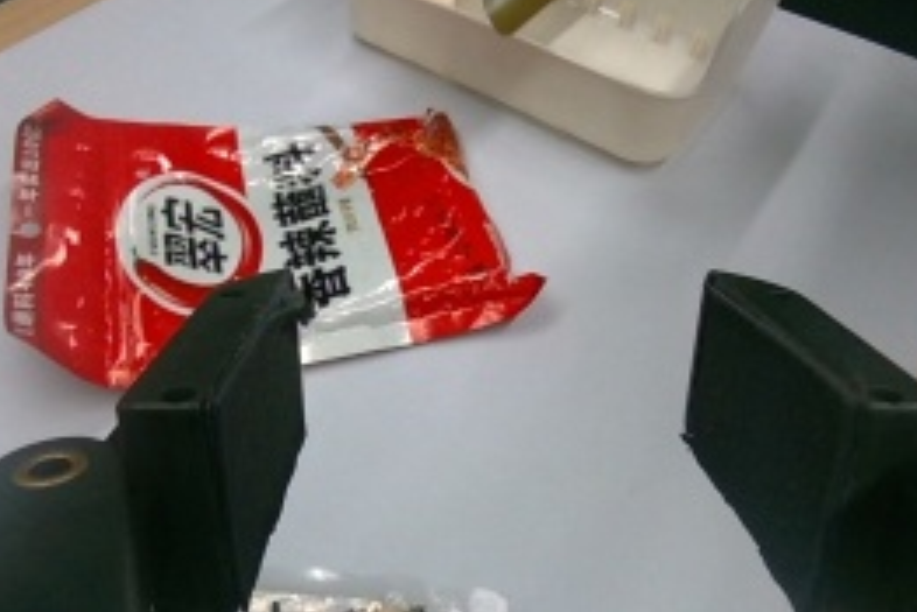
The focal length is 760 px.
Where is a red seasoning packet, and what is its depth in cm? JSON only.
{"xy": [166, 211], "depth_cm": 34.9}
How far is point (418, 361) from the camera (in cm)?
32.5
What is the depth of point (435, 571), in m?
0.27
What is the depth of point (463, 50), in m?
0.41
